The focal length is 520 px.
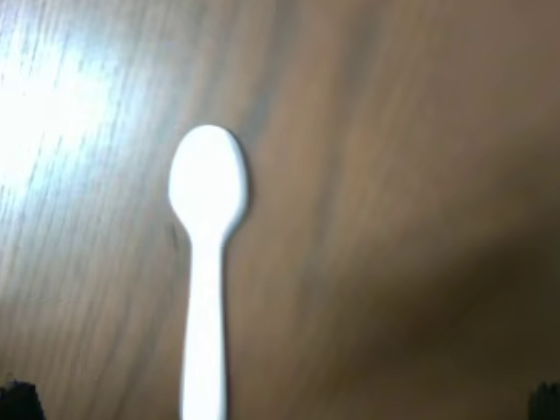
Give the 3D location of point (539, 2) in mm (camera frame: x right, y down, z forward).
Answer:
(123, -98, 248)

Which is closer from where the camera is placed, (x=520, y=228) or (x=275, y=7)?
(x=275, y=7)

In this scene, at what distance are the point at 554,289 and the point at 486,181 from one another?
0.228 ft

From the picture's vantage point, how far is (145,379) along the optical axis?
267 millimetres

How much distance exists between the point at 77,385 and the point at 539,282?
0.807ft

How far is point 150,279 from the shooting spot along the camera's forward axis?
0.259 meters

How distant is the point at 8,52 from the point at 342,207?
0.172 metres

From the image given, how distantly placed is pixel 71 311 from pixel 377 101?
183 mm

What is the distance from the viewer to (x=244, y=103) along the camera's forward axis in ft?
0.816

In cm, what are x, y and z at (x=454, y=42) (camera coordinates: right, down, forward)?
(8.3, -7.9, 24.9)

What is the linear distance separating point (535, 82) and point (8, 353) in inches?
11.60

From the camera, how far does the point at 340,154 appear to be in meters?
0.254

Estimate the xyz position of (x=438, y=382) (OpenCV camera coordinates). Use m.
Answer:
(0.085, 0.092, 0.275)

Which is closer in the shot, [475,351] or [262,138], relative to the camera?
[262,138]

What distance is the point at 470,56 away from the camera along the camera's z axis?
0.821ft

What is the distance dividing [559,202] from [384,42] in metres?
0.120

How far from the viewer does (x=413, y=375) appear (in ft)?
0.897

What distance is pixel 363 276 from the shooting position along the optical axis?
26.4cm

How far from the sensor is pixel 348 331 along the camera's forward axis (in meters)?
0.268

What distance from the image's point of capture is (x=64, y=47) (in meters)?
0.241
